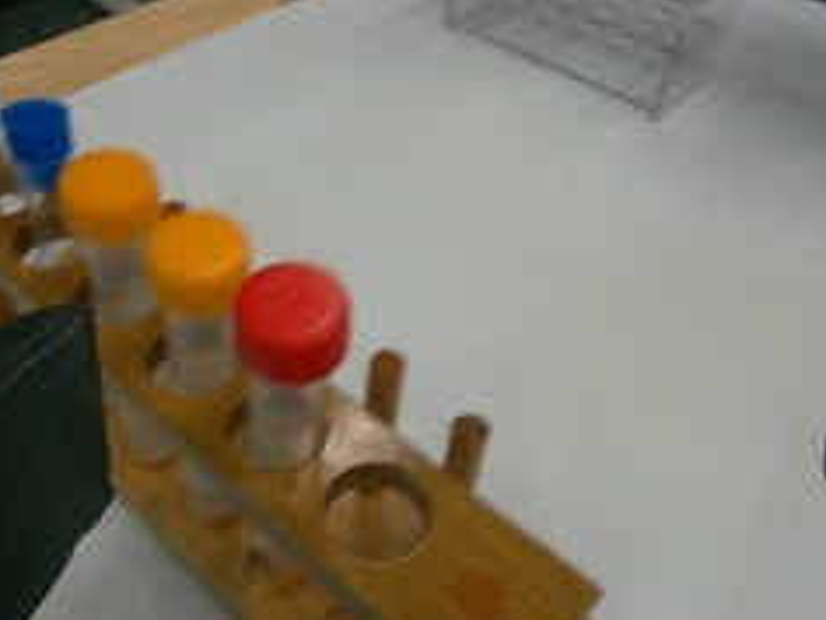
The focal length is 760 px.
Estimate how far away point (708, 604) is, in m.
0.236
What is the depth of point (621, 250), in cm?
35.3
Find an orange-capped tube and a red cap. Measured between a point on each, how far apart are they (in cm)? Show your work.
Orange-capped tube: pixel (110, 180), depth ≈ 16.5 cm
Red cap: pixel (288, 299), depth ≈ 13.9 cm
Difference across the image ≈ 5.0 cm
Depth difference = 16.5 − 13.9 = 2.6 cm
Straight-line distance = √(difference across the image² + depth difference²) = √(5.0² + 2.6²) = 5.6 cm
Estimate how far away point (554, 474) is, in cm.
26.5
